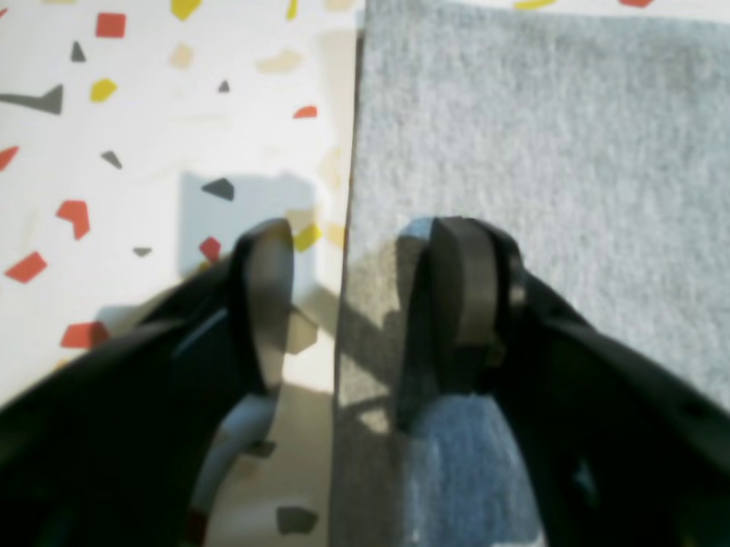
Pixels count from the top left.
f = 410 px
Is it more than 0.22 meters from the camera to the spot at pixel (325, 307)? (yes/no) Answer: no
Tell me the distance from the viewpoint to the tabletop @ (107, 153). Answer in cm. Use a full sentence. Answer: The depth of the tabletop @ (107, 153) is 13.3 centimeters.
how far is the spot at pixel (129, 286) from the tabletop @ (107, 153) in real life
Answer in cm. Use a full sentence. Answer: The direct distance between the tabletop @ (107, 153) and the spot at pixel (129, 286) works out to 4.5 centimeters.
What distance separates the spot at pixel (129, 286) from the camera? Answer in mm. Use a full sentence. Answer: The z-distance from the camera to the spot at pixel (129, 286) is 123 millimeters.
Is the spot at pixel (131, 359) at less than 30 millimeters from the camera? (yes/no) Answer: no
